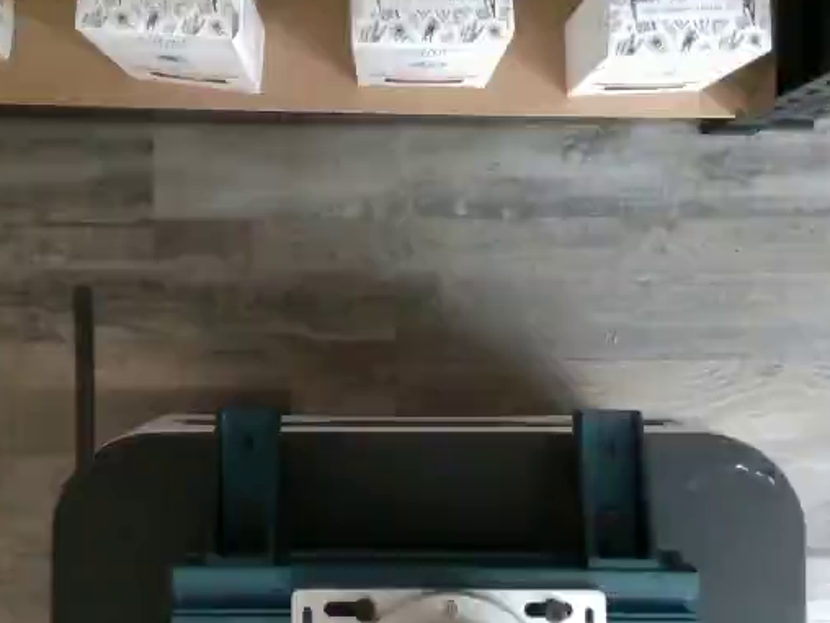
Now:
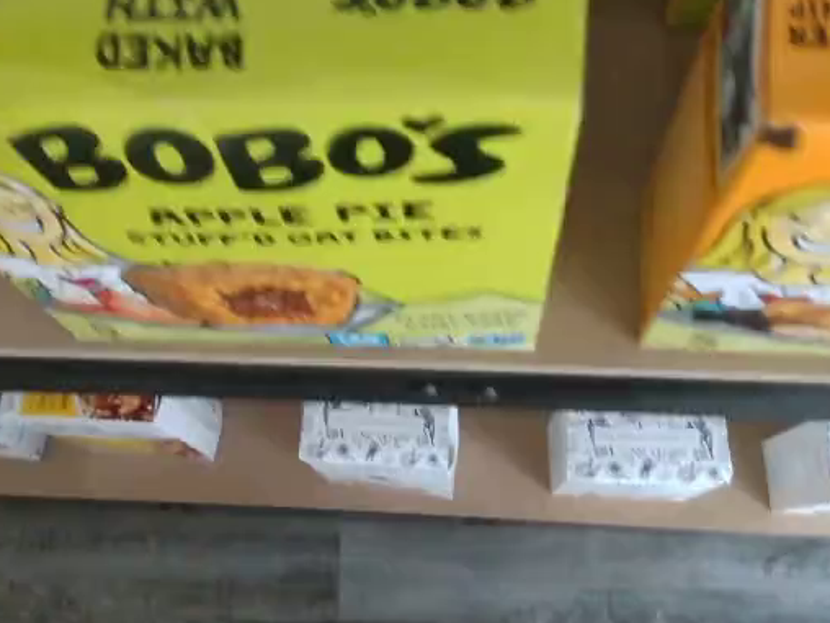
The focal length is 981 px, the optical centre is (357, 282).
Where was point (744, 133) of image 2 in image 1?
out of view
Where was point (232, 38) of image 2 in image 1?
out of view
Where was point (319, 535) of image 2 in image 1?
[132, 137]
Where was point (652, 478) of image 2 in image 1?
[435, 39]
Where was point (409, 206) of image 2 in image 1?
out of view
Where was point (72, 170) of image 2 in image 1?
out of view
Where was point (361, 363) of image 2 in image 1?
out of view
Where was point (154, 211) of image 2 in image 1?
out of view
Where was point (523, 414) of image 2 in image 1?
[332, 5]
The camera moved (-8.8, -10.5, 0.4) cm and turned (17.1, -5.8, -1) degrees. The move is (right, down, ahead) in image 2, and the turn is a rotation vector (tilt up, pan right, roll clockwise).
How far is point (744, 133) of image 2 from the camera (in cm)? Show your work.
Same point in image 1: out of view, so can't triangulate
Depth by eye ≈ 19.0 cm
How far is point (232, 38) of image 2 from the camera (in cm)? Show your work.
Same point in image 1: out of view, so can't triangulate
Depth by eye ≈ 18.8 cm
